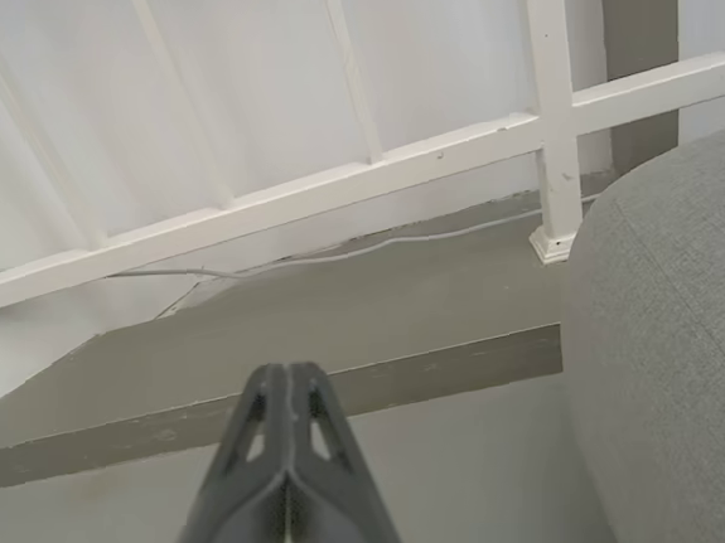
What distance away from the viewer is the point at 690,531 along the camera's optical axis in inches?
11.29

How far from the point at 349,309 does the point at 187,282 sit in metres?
0.386

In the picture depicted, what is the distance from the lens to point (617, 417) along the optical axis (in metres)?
0.378

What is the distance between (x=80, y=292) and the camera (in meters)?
0.969

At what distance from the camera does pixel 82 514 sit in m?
0.740

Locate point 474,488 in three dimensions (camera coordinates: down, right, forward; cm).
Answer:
(22.4, 11.5, 63.6)

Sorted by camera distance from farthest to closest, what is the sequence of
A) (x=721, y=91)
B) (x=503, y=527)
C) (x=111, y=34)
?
(x=111, y=34)
(x=721, y=91)
(x=503, y=527)

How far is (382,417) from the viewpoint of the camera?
754 millimetres

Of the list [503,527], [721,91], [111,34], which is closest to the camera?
[503,527]

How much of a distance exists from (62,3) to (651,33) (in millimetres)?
807

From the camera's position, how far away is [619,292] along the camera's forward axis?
0.383 meters

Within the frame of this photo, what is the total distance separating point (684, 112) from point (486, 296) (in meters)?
0.406

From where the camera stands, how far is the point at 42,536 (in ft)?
2.365

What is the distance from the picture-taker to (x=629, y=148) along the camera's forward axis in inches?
37.18

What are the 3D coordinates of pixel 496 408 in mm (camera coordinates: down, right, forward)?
(159, 152, 721)

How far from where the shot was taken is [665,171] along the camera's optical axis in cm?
41.7

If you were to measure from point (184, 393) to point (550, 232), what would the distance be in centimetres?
51.0

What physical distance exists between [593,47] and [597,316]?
678 millimetres

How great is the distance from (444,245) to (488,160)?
188 millimetres

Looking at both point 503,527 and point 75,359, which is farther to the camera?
point 75,359

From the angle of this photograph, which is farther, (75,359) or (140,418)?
(75,359)

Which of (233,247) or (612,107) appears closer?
(612,107)

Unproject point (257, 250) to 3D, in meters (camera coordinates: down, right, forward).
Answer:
(-0.035, -0.175, 1.030)
